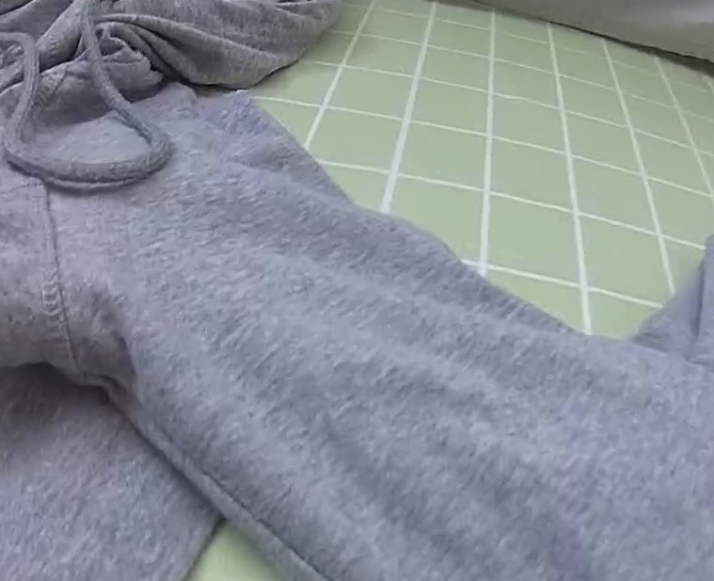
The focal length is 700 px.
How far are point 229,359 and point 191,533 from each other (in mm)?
43

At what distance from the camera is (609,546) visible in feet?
0.467

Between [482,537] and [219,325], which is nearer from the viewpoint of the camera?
[482,537]

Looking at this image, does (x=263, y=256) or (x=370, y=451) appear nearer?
(x=370, y=451)

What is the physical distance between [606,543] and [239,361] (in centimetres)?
9.6

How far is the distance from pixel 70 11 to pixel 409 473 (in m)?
0.250

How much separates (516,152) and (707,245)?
95 millimetres

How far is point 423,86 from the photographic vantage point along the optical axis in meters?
0.340

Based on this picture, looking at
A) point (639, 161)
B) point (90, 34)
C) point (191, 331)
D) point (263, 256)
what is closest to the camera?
point (191, 331)

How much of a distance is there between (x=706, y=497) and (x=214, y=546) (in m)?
0.123

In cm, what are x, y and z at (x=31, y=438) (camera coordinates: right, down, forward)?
(-8.3, 3.4, 16.2)

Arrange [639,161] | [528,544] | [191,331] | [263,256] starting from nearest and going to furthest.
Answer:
1. [528,544]
2. [191,331]
3. [263,256]
4. [639,161]

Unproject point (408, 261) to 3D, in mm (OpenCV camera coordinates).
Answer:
(15, -9, 208)

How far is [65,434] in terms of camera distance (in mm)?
165

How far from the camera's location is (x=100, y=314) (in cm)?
16.3

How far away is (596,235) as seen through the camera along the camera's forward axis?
0.267 m

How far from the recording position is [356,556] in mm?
144

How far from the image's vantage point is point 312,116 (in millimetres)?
307

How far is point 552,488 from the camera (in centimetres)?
15.0

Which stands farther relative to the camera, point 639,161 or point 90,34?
point 639,161

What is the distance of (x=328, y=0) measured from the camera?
354mm

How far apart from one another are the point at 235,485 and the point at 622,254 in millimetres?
179

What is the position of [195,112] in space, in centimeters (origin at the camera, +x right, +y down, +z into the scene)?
(-6.8, -7.7, 28.7)
